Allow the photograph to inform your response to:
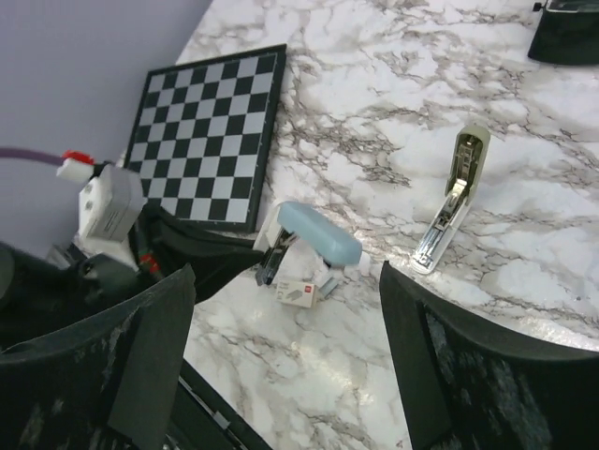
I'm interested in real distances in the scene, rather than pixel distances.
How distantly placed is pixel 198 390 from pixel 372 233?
1.106 ft

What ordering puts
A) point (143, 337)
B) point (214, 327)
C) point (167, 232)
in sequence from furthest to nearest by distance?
point (214, 327)
point (167, 232)
point (143, 337)

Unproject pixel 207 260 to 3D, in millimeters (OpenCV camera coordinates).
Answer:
(-88, 31, 342)

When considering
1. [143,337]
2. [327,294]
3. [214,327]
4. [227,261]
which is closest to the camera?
[143,337]

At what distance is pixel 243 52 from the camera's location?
631 mm

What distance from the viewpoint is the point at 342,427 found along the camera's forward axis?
17.06 inches

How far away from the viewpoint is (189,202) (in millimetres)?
597

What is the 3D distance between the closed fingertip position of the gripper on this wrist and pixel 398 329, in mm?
49

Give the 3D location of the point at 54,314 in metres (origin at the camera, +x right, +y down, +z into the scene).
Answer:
(-0.187, 0.066, 0.275)

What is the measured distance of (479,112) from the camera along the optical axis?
45.7 cm

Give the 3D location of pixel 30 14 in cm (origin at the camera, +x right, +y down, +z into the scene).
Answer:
(-42.0, -32.8, 56.3)

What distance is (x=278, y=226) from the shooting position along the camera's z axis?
0.340 meters

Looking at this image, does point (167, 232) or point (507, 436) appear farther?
point (167, 232)

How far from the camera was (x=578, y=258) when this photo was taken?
377 millimetres

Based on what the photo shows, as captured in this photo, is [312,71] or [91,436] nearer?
[91,436]

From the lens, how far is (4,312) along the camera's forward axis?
235 millimetres

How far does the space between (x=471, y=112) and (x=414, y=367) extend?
1.447 ft

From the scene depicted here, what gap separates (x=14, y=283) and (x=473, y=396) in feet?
0.906

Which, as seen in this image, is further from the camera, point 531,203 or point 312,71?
point 312,71

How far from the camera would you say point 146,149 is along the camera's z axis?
2.219 feet

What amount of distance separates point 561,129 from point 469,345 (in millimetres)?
451

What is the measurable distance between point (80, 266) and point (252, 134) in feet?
1.113

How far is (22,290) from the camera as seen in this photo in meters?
0.243

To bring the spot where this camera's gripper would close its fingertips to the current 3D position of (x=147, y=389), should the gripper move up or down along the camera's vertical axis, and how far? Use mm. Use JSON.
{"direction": "down", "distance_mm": 26}

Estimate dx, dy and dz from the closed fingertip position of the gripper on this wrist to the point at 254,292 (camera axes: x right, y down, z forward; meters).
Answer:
(-0.063, 0.075, 0.380)

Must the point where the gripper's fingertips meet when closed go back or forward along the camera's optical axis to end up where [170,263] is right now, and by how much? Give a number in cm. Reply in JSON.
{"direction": "forward", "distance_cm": 16.1}

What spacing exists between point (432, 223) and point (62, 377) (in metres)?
0.412
